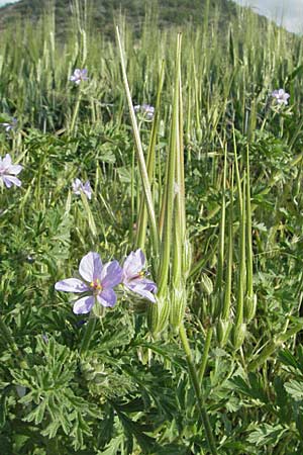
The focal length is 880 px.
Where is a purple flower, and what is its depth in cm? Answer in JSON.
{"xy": [93, 283], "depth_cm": 36.2}
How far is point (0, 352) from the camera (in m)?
0.390
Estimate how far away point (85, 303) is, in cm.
35.9
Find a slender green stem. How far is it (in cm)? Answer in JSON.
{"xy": [138, 151], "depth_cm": 33.4}
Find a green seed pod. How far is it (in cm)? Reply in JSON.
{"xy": [177, 305], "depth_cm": 33.9}
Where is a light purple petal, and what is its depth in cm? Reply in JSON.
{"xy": [71, 285], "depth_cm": 36.5}
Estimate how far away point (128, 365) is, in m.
0.395
